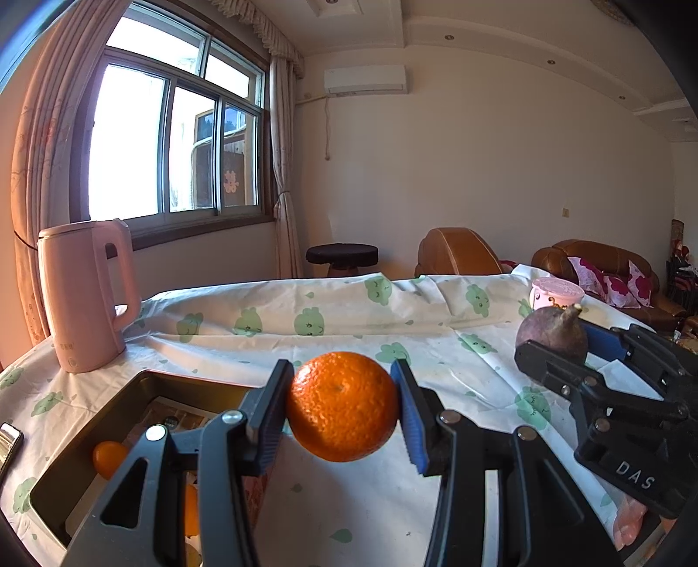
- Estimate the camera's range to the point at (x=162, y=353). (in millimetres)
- 315 mm.
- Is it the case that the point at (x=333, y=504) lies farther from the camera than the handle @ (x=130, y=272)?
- No.
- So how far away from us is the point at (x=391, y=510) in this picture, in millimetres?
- 136 mm.
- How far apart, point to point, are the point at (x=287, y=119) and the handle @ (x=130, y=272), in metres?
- 2.332 m.
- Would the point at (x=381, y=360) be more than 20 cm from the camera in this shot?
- Yes.
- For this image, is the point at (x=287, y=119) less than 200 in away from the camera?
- Yes.
